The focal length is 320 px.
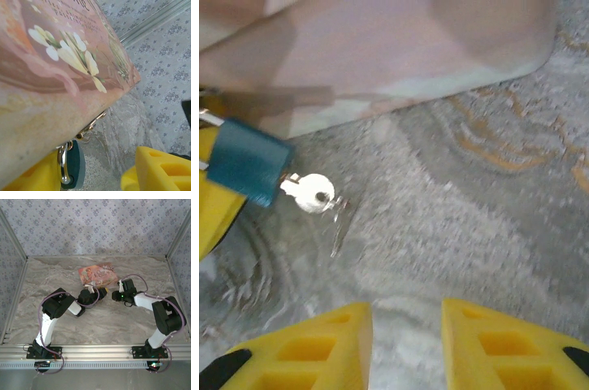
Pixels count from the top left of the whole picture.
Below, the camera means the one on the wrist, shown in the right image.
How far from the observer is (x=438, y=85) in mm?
122

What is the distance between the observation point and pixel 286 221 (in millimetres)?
159

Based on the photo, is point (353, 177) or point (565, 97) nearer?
point (565, 97)

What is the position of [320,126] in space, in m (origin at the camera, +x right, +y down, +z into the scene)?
(-0.035, -0.032, 0.151)

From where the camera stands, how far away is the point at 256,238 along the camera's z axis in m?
0.166

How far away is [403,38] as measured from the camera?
9.5cm

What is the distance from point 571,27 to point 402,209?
94 millimetres

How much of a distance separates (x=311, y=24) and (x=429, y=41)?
0.035m

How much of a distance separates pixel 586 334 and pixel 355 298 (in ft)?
0.288

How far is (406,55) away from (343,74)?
23 millimetres

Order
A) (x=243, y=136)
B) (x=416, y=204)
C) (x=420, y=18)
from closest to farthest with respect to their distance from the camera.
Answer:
(x=420, y=18) < (x=243, y=136) < (x=416, y=204)

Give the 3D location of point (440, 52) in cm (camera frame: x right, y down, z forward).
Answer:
(1.5, -4.6, 10.3)

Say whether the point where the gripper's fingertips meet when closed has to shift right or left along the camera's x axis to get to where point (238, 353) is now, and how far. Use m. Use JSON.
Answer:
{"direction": "left", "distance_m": 0.035}

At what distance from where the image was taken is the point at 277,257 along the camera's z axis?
15.9cm

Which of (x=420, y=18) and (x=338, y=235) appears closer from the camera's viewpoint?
(x=420, y=18)

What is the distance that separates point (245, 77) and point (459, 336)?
0.102 metres

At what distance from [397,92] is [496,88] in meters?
0.039

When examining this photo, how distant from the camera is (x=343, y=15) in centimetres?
8.5

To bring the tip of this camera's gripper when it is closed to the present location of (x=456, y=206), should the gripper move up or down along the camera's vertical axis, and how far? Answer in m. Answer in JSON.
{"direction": "up", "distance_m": 0.031}

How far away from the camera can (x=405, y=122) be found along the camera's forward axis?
0.453 feet

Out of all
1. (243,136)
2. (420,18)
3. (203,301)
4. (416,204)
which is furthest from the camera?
(203,301)

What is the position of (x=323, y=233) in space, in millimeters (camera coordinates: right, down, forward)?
(-33, 18, 149)

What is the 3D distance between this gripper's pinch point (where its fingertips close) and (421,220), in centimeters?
4.5

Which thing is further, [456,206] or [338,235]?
[338,235]

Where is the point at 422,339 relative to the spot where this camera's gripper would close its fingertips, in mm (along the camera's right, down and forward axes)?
(7, 21, 30)

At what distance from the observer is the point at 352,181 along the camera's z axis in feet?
0.478

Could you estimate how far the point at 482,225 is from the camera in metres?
0.119
